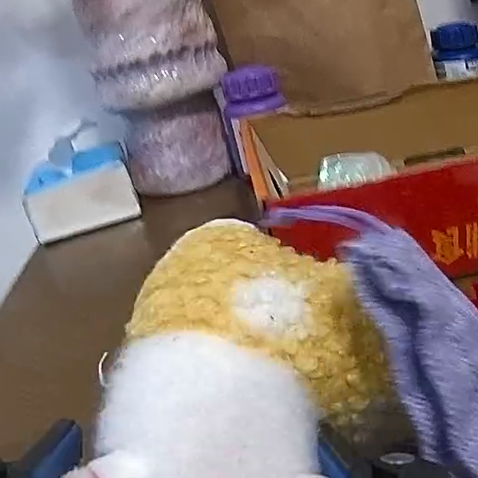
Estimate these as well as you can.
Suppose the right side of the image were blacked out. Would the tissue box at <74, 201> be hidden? no
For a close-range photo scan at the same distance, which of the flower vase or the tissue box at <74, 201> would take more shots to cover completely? the flower vase
